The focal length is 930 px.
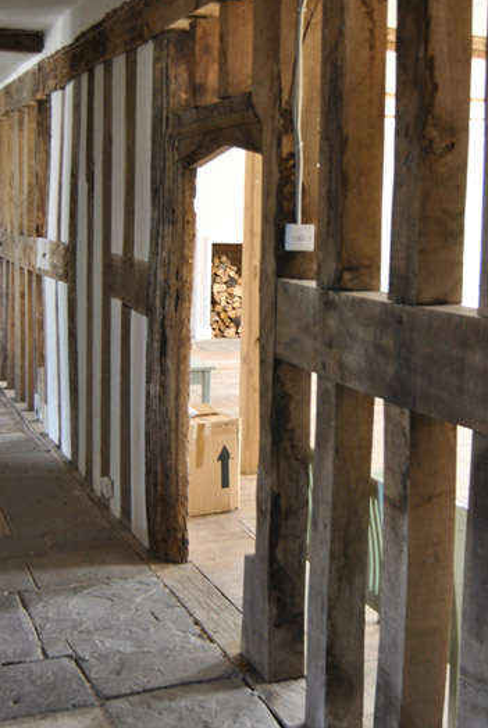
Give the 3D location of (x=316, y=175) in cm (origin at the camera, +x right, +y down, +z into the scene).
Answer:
(26, -69, 334)

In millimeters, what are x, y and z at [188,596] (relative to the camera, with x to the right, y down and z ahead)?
(-247, 1042, 4283)

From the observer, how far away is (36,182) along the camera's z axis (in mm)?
7592

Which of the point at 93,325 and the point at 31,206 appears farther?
the point at 31,206

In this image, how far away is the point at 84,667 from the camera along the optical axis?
3630mm

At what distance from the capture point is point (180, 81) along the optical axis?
4.29 metres

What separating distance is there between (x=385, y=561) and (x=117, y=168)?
3.31 metres

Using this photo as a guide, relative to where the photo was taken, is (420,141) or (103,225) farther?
(103,225)

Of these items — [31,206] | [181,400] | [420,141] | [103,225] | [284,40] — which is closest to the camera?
[420,141]

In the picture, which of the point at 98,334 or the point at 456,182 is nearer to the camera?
the point at 456,182

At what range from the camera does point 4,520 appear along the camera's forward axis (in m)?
5.36

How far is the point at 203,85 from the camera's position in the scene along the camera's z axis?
419 centimetres

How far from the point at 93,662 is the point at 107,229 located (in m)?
2.66

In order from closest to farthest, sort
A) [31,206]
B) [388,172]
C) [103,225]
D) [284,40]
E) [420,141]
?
[420,141] → [284,40] → [103,225] → [31,206] → [388,172]

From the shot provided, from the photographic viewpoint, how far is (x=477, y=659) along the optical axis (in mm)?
2283

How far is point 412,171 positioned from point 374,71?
0.51 meters

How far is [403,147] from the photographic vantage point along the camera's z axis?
2481 mm

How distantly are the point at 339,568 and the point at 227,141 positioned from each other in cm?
188

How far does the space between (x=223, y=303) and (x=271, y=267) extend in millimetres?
8895

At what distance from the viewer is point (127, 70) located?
4.99 metres

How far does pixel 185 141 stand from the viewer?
13.9ft

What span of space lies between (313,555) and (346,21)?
5.63ft

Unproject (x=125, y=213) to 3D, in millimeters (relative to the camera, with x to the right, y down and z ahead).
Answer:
(-646, -827, 5074)
